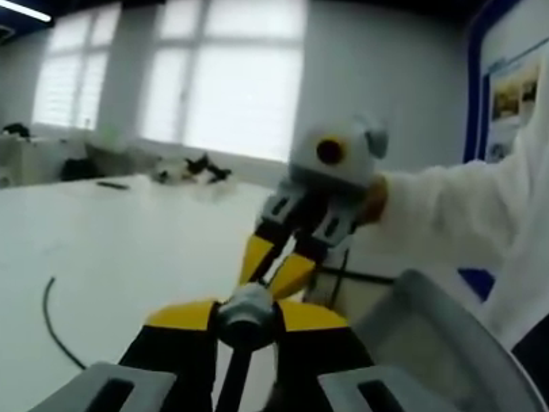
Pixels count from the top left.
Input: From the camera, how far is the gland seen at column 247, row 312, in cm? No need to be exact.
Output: 10 cm
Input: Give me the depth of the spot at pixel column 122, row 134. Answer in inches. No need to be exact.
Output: 108 in
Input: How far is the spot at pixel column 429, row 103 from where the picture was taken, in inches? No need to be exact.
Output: 88 in
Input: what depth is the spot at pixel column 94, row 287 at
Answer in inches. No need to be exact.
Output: 18 in
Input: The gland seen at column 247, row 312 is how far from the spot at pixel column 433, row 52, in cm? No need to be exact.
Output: 292 cm
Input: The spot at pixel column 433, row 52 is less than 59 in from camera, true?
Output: No
